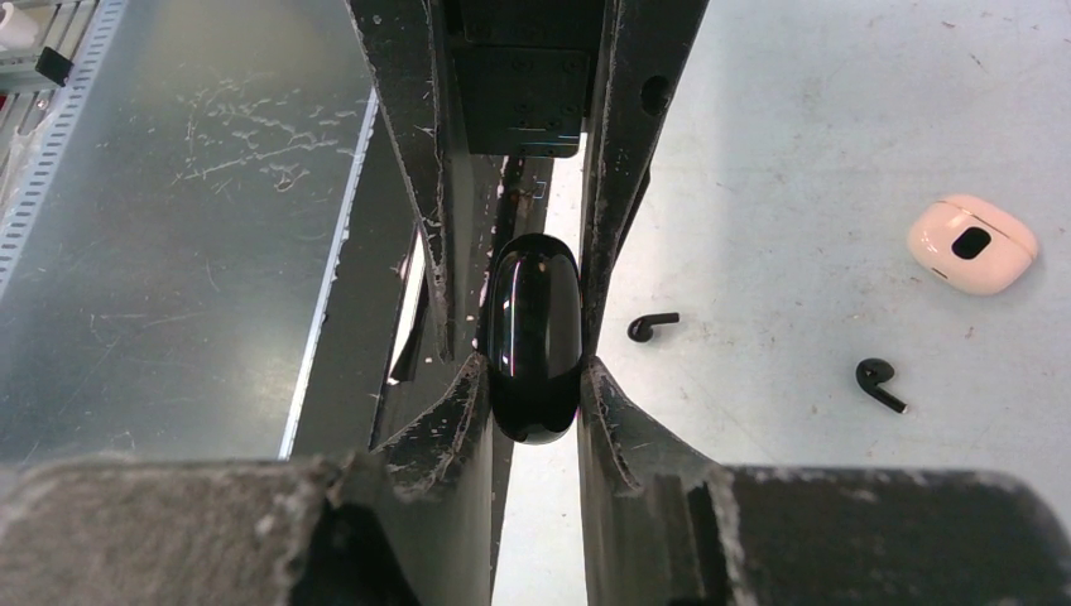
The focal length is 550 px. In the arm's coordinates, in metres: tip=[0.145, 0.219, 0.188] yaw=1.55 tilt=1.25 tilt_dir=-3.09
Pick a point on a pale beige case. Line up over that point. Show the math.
Pale beige case: pixel (983, 274)
Spot straight below the gripper: (537, 368)
Offset right in the image ≈ 0.195 m
Offset up in the image ≈ 0.072 m
Image right, in the arm's axes = (cos(yaw), sin(yaw)) = (cos(1.55), sin(1.55)) = (0.021, 1.000)
Image up, in the arm's axes = (-sin(yaw), cos(yaw)) = (-1.000, 0.021)
Move = offset right * image right + offset up * image up = 0.195 * (0.021, 1.000) + 0.072 * (-1.000, 0.021) = (-0.068, 0.197) m
Goal = tip + move = (0.145, 0.219) + (-0.068, 0.197) = (0.077, 0.416) m
Length of the move = sqrt((-0.068)^2 + 0.197^2) = 0.208 m
Already lined up (within 0.02 m)? 0.208 >= 0.02, so no
